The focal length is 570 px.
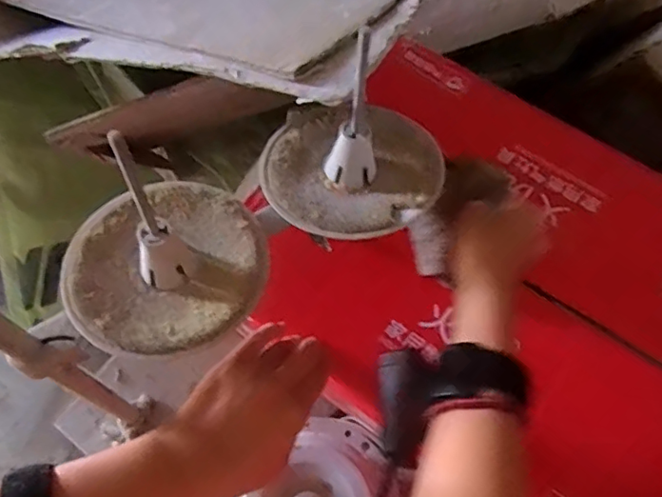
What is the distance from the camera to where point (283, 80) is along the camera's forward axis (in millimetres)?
350

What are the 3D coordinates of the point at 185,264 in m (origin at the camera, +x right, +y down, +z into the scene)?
(-0.088, 0.010, 0.343)

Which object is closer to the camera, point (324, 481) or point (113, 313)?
point (113, 313)

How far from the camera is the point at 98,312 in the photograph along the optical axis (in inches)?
12.91

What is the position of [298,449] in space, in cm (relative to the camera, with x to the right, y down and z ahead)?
(-2.6, 15.9, 44.6)

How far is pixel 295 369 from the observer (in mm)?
371

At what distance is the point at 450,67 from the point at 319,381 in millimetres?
332

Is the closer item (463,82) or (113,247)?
(113,247)

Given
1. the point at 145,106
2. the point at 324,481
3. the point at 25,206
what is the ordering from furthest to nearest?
the point at 25,206, the point at 145,106, the point at 324,481

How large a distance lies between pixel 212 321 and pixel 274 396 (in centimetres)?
6.6

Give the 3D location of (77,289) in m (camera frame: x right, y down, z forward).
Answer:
(-0.149, 0.024, 0.332)

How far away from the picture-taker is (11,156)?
0.761 metres

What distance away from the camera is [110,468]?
0.310 m

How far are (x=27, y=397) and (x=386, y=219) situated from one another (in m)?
0.734

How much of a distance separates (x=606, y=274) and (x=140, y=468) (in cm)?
42.2

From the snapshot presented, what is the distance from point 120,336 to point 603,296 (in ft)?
1.365

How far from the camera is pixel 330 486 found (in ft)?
1.459

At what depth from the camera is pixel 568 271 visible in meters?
0.530

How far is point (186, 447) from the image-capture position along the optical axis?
326 millimetres

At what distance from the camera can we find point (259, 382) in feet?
1.153

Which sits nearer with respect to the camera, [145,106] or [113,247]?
[113,247]

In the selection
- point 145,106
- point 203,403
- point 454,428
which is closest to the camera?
point 454,428

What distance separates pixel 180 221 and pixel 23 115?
0.600 metres
